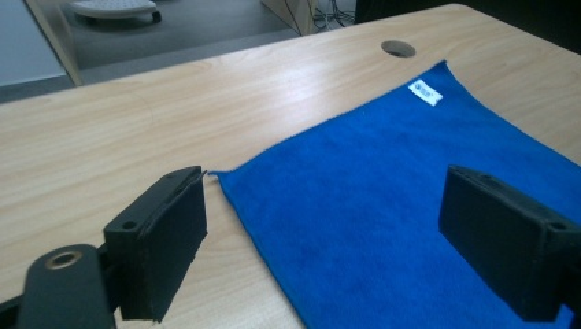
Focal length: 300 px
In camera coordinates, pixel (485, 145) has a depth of 29 centimeters.
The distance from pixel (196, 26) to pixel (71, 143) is 161 centimeters.
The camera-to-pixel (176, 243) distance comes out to 8 centimeters.
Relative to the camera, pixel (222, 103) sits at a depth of 31 centimeters.
